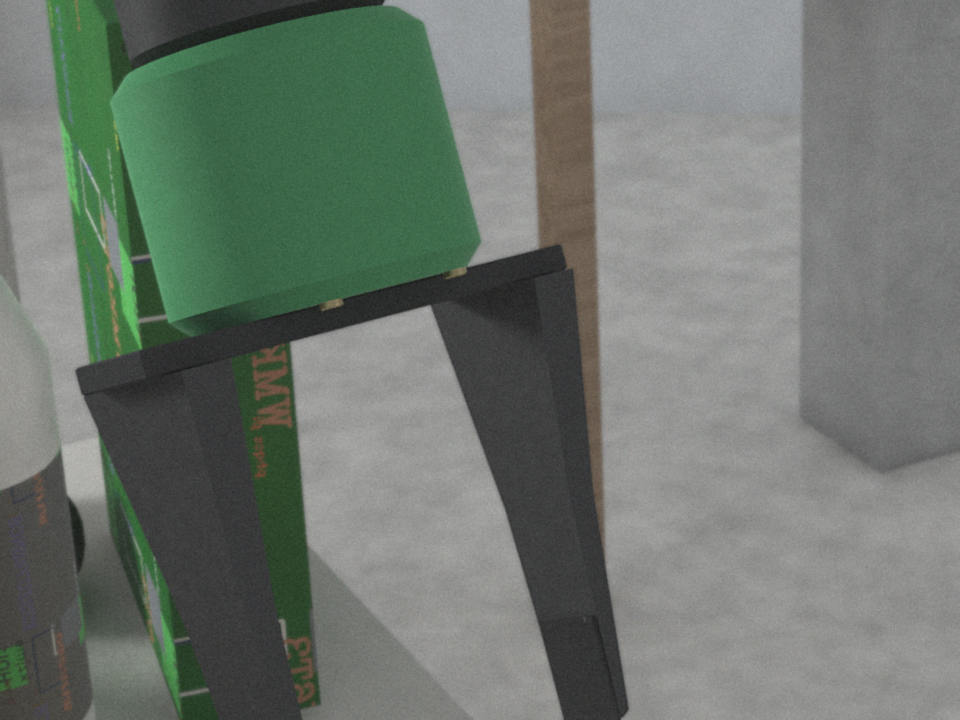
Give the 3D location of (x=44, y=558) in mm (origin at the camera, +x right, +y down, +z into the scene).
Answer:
(-160, 73, 938)

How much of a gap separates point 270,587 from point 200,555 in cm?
1.5

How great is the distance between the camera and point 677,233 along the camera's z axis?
3474 mm

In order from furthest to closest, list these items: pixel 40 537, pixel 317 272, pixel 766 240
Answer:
pixel 766 240, pixel 40 537, pixel 317 272

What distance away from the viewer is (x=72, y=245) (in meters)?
3.535

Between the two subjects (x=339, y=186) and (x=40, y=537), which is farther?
(x=40, y=537)

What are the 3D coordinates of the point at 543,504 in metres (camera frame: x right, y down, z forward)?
(0.014, 0.032, 0.568)

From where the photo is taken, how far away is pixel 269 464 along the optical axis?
1003 millimetres

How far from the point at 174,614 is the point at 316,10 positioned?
1.757 ft

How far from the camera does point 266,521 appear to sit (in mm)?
1012

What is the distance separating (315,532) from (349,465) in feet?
0.518

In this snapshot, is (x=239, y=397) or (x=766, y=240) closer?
(x=239, y=397)

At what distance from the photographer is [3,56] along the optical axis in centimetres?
406.4

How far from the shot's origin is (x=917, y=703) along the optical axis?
94.08 inches

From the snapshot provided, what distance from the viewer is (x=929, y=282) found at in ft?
8.989

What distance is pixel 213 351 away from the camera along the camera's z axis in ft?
1.657

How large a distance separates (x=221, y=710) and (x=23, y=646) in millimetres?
441

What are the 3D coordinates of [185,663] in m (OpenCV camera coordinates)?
(-0.118, 0.122, 1.027)

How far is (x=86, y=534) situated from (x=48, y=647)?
0.821ft

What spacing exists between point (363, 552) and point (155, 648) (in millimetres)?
1614

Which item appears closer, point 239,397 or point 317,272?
point 317,272

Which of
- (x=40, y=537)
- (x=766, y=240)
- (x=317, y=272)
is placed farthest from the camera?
(x=766, y=240)

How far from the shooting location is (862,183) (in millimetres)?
2705
